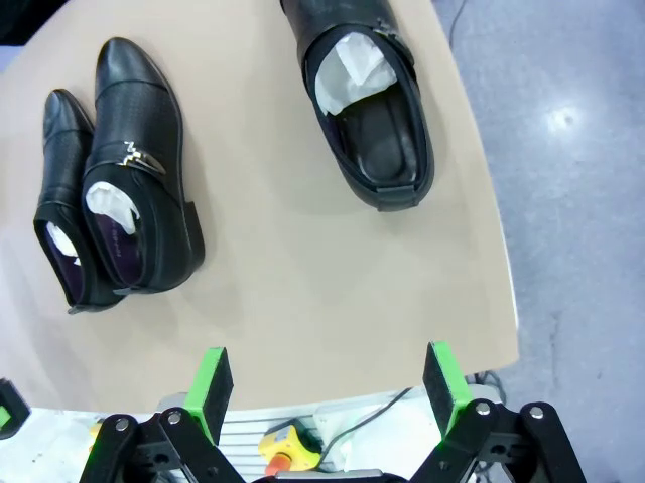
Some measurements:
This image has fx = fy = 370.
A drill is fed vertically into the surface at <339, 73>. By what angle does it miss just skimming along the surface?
about 26°

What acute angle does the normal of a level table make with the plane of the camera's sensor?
about 72°

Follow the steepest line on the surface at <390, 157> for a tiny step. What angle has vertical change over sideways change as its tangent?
about 20°

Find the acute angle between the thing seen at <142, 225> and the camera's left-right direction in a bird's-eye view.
about 80°

